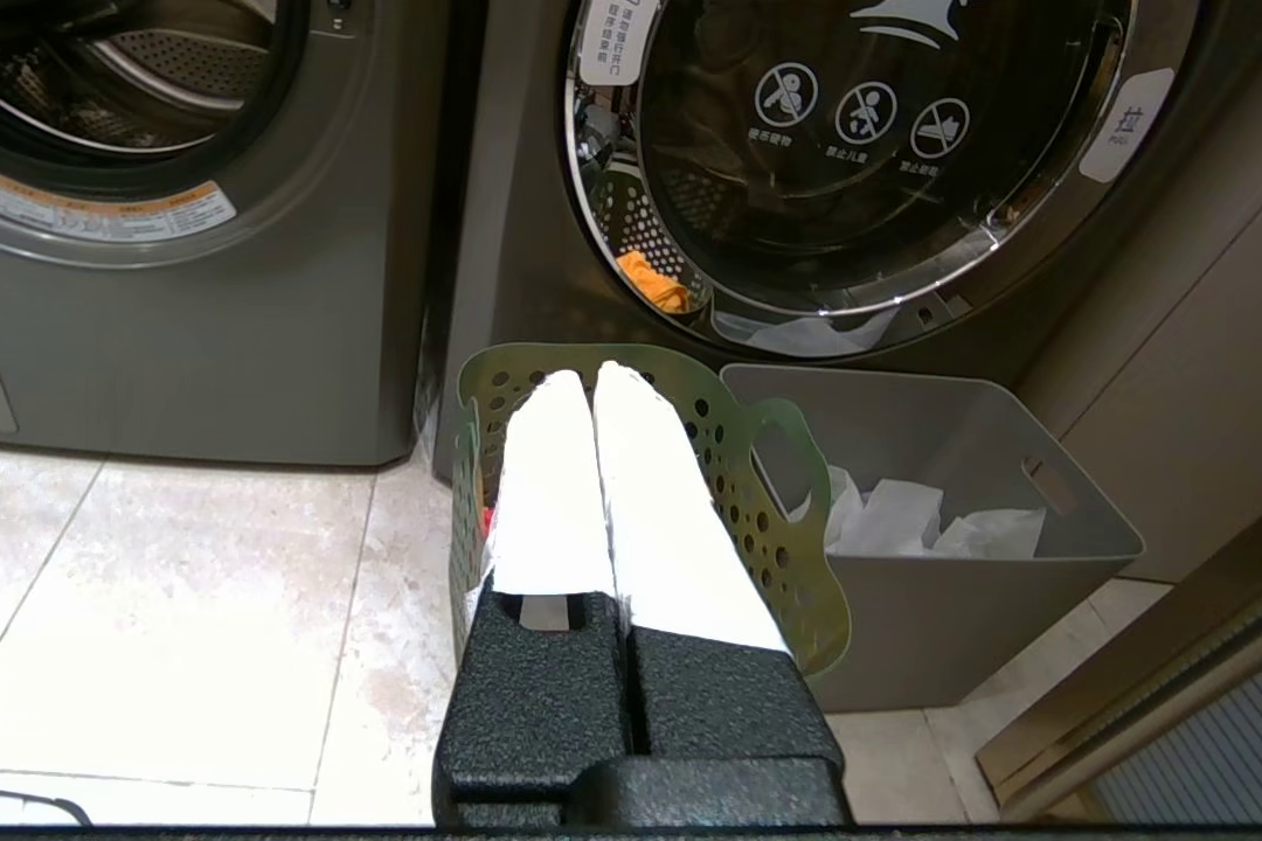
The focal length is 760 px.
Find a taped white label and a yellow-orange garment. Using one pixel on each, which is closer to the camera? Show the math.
Taped white label: pixel (1145, 89), depth: about 66.3 cm
Yellow-orange garment: pixel (661, 287), depth: about 78.8 cm
Compare the depths: 66.3 < 78.8
Closer: taped white label
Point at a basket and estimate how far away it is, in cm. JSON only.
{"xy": [782, 550], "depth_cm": 65.6}
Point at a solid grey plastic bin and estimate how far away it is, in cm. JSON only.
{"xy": [937, 430], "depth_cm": 90.3}
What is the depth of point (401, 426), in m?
0.979
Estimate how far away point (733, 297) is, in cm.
79.0
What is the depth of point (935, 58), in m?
0.651
